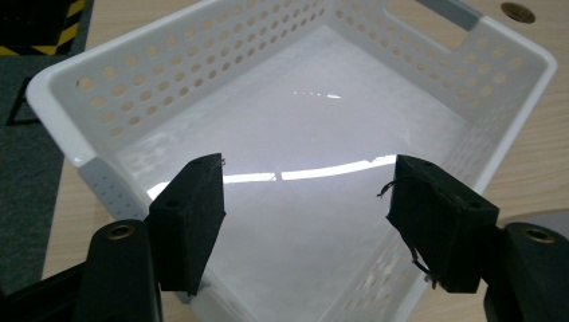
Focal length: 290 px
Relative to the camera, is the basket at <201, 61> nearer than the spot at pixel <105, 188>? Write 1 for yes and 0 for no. 0
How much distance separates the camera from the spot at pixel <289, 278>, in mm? I'd estimate 199 mm.
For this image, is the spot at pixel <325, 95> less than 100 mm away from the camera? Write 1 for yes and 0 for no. 0
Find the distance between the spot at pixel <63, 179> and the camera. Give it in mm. Roughly 221 mm from the viewpoint.
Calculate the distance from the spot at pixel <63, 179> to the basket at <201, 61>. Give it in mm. They're about 141 mm apart.
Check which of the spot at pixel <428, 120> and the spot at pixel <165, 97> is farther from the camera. My answer is the spot at pixel <428, 120>.
